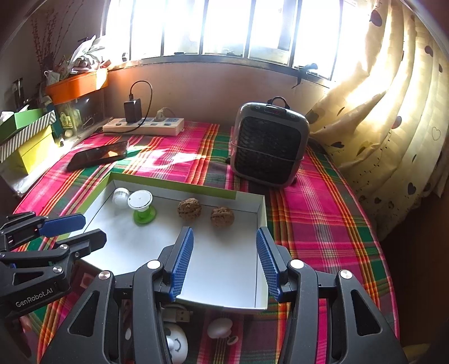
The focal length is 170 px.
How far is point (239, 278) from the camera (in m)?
0.170
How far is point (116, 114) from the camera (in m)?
0.551
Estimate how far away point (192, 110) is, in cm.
52.2
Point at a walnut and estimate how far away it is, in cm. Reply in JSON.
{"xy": [222, 216], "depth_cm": 20.8}
